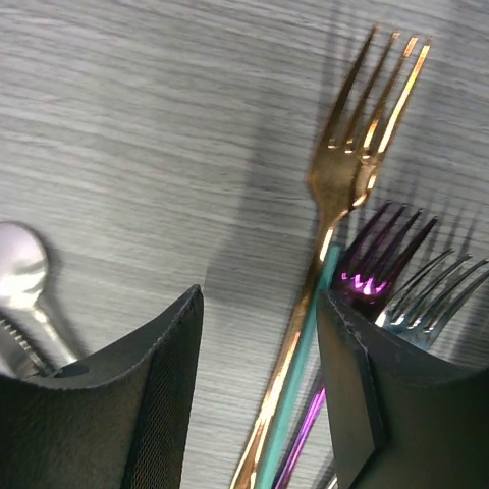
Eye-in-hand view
Question: Should you shift left or right to be lined up with the fork at <348, 157>?
Answer: right

Question: Need the left-right offset of the spoon at <11, 262> wrt the fingertips. Report lengths in inches. Just the number. Positive means left.
Answer: +3.8

Question: Tell me the sideways offset of the knife at <16, 348> relative to the end effector. Report lengths in inches. Just the number. Positive means left.
Answer: +4.0

Question: I need the approach-axis distance from the fingertips to the fork at <348, 157>. Report lengths in inches. Just the number.
Answer: 1.1

Question: Tell me the distance from the viewpoint to the knife at <16, 348>. Report lengths in inches. Just the number.
Answer: 6.4

Question: how much further does the gripper need to advance to be level with the spoon at <11, 262>
Report lengths in inches. Just the number.
Answer: 0.4

